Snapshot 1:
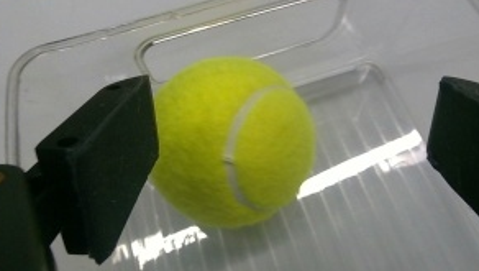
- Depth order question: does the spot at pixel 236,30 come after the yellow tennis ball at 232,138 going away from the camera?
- yes
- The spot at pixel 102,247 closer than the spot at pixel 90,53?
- yes
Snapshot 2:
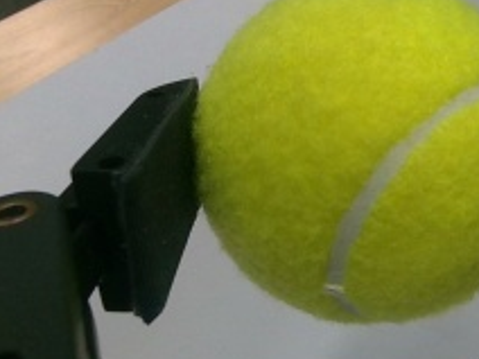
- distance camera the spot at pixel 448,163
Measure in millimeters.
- 61 millimetres
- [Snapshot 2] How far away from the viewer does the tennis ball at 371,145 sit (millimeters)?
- 61 millimetres
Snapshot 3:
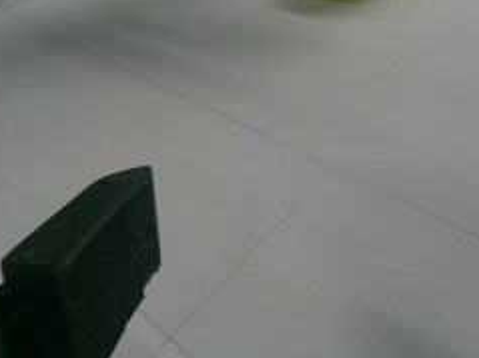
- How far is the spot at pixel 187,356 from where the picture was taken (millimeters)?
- 148 millimetres
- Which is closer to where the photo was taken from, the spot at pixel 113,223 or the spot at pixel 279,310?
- the spot at pixel 113,223
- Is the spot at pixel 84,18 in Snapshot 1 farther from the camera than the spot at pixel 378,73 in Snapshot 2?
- yes
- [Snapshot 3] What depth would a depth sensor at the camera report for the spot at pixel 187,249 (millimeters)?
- 178 millimetres
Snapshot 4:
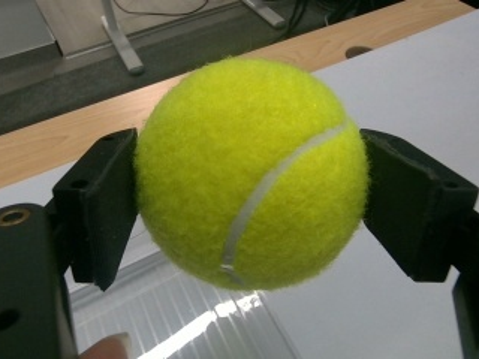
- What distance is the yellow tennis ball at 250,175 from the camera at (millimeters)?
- 64 millimetres
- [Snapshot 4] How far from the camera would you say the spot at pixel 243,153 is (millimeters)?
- 64 millimetres
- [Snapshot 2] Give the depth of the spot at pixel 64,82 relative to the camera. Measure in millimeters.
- 335 millimetres
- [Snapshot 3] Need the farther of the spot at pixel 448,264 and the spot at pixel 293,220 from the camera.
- the spot at pixel 293,220
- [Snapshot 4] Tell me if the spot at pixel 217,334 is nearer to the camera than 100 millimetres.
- no
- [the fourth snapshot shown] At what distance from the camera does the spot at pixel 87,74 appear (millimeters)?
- 1487 millimetres
